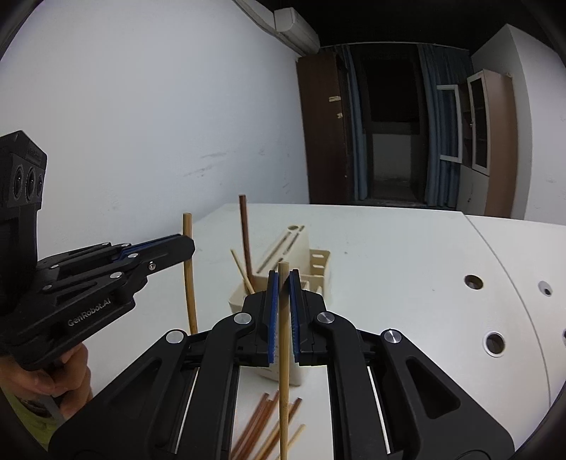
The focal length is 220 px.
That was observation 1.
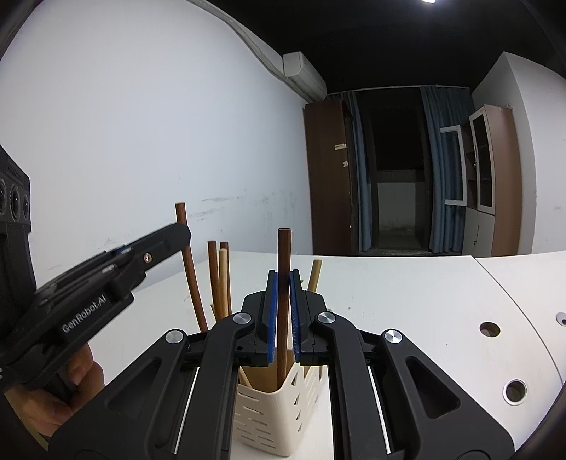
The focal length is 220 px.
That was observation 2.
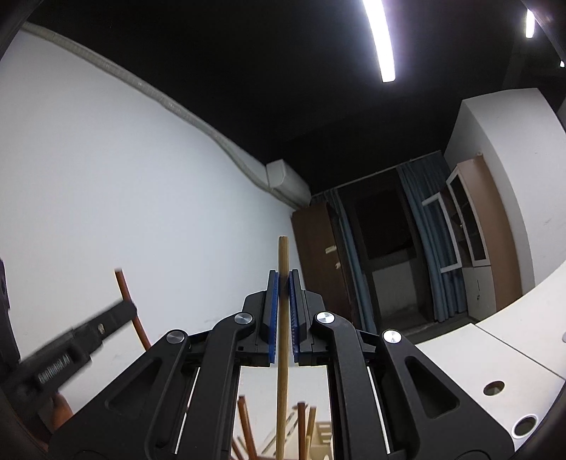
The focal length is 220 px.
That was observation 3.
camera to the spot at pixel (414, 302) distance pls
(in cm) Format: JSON {"value_cm": 295.6}
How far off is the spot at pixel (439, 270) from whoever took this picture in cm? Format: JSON {"value_cm": 241.5}
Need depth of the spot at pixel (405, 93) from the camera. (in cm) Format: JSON {"value_cm": 180.8}
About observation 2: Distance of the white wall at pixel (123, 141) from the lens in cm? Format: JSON {"value_cm": 65.9}
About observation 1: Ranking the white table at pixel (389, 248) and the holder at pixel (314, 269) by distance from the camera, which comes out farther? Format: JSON {"value": "white table"}
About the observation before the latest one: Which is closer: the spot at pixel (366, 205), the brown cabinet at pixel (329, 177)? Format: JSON {"value": "brown cabinet at pixel (329, 177)"}
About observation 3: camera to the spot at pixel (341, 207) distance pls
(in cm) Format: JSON {"value_cm": 342.6}
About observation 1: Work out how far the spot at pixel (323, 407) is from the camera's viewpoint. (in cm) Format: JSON {"value_cm": 21.6}
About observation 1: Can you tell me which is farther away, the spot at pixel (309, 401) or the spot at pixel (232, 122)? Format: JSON {"value": "spot at pixel (232, 122)"}
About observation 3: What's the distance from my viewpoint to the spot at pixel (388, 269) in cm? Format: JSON {"value_cm": 329.6}
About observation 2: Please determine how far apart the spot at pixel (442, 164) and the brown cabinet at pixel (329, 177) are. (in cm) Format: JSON {"value_cm": 172.2}
